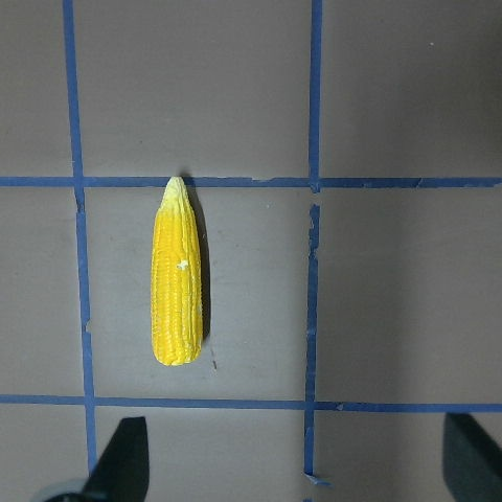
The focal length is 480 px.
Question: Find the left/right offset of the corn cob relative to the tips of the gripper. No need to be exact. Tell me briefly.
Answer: 0.09 m left, more or less.

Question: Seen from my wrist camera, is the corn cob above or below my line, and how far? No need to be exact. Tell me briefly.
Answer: Approximately 0.02 m up.

